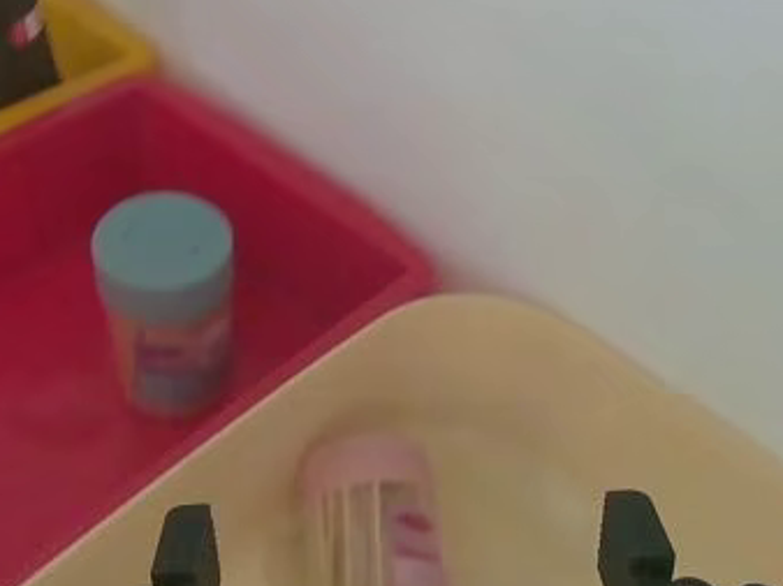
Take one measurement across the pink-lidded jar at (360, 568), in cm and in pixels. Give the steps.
Real size: about 4.7 cm
Opposite edges: (307, 572), (445, 563)
Size in the image = sqrt((445 - 307)^2 + (572 - 563)^2) = 138 px
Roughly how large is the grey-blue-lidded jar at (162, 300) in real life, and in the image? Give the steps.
Real size: about 8.8 cm
Opposite edges: (162, 193), (162, 415)
Size in the image = 415 - 193 = 222 px
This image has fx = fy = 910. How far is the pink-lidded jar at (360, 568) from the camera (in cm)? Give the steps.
Distance = focal length * real size / size in the image = 910 * 4.7 / 138 = 31.0 cm
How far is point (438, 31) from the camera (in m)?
0.314
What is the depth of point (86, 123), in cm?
39.3
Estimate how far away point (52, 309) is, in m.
0.399
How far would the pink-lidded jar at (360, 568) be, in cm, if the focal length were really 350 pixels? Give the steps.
Distance = focal length * real size / size in the image = 350 * 4.7 / 138 = 11.9 cm
